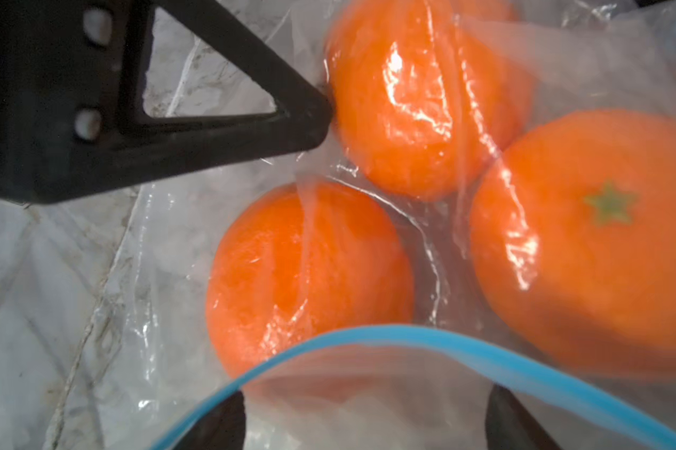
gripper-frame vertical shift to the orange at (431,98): Up 7 centimeters.
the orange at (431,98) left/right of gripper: Right.
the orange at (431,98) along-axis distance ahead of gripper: 5 centimeters.
